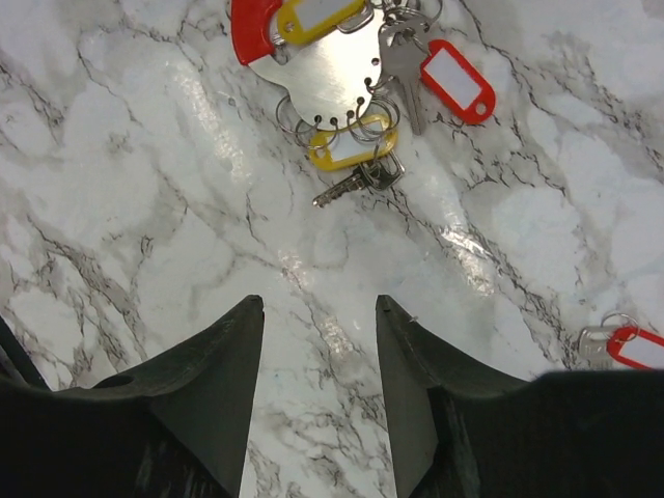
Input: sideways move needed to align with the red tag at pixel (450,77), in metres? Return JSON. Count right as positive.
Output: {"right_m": 0.067}
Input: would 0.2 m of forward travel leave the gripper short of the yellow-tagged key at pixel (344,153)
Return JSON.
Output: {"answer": false}
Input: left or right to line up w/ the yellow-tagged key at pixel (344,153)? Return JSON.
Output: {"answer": "right"}
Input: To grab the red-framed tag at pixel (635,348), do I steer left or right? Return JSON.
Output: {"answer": "right"}
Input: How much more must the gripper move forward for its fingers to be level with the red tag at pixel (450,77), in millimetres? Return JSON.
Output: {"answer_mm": 122}
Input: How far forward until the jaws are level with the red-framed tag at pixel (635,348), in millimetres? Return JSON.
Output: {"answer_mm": 23}
